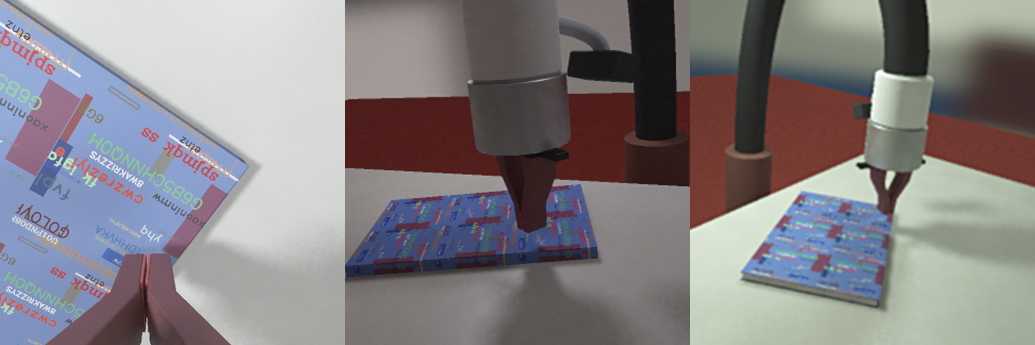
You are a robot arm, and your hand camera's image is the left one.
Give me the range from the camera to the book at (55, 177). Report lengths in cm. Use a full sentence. The book at (55, 177) has a depth from the camera of 14.0 centimeters.
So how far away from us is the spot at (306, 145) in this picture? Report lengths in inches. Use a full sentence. The distance from the camera to the spot at (306, 145) is 5.9 inches.
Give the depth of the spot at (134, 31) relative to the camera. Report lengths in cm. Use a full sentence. The spot at (134, 31) is at a depth of 13.4 centimeters.
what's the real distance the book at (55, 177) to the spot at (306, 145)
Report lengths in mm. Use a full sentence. Measured in 3D, the distance from the book at (55, 177) to the spot at (306, 145) is 108 millimeters.
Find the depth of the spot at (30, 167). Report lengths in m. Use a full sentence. In camera coordinates, the spot at (30, 167) has a depth of 0.138 meters.
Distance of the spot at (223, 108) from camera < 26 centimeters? Yes.
